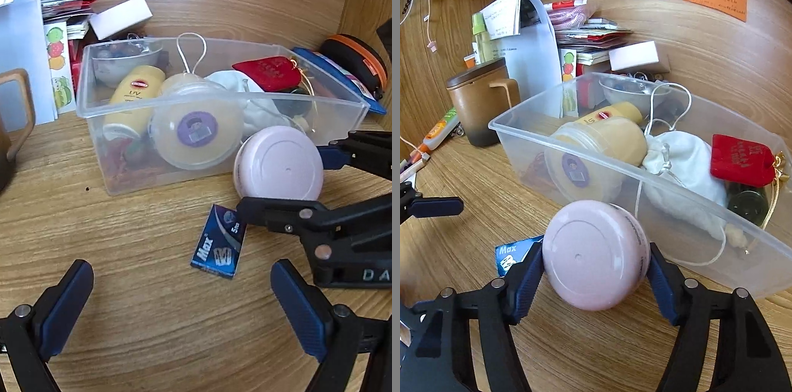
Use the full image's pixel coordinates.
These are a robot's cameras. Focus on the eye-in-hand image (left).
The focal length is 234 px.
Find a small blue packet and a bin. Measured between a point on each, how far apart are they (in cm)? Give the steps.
Small blue packet: pixel (219, 242), depth ≈ 14.1 cm
Bin: pixel (114, 164), depth ≈ 14.2 cm
Offset in the image plane ≈ 8.1 cm
Depth offset = 14.2 − 14.1 = 0.1 cm
Total distance = √(offset in the image plane² + depth offset²) = √(8.1² + 0.1²) = 8.1 cm
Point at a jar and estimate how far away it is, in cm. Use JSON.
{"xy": [277, 168], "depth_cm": 13.6}
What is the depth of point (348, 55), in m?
0.292
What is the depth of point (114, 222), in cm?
15.2
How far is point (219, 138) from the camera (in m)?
0.153
